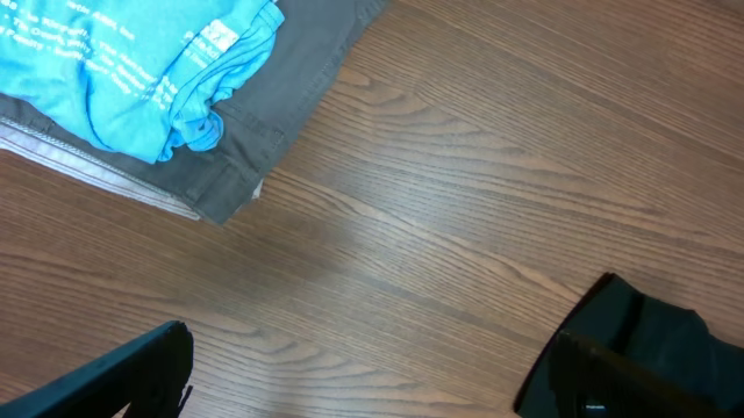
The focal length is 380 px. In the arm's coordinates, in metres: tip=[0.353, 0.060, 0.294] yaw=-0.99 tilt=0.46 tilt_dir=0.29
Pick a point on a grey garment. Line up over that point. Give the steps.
Grey garment: at (210, 179)
Where the gripper would land: (330, 236)
Error right in the picture ≈ -0.100 m
Error up in the picture ≈ 0.052 m
Picture right, in the arm's axes = (cos(yaw), sin(yaw)) = (cos(-0.99), sin(-0.99)) = (0.549, -0.836)
Picture up, in the arm's axes = (-sin(yaw), cos(yaw)) = (0.836, 0.549)
Move = error right × picture right + error up × picture up = -0.100 × (0.549, -0.836) + 0.052 × (0.836, 0.549) = (-0.011, 0.112) m
Goal = tip + move = (0.353, 0.060) + (-0.011, 0.112) = (0.342, 0.172) m
Length of the move = √((-0.011)² + 0.112²) = 0.113 m
Lined up before the move (within 0.02 m)? 0.113 ≥ 0.02, so no
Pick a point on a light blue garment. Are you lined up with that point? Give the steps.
Light blue garment: at (122, 67)
Where the gripper would land: (330, 236)
Error right in the picture ≈ -0.159 m
Error up in the picture ≈ 0.133 m
Picture right, in the arm's axes = (cos(yaw), sin(yaw)) = (cos(-0.99), sin(-0.99)) = (0.549, -0.836)
Picture up, in the arm's axes = (-sin(yaw), cos(yaw)) = (0.836, 0.549)
Move = error right × picture right + error up × picture up = -0.159 × (0.549, -0.836) + 0.133 × (0.836, 0.549) = (0.024, 0.206) m
Goal = tip + move = (0.353, 0.060) + (0.024, 0.206) = (0.377, 0.266) m
Length of the move = √(0.024² + 0.206²) = 0.207 m
Lined up (within 0.02 m)? 0.207 ≥ 0.02, so no
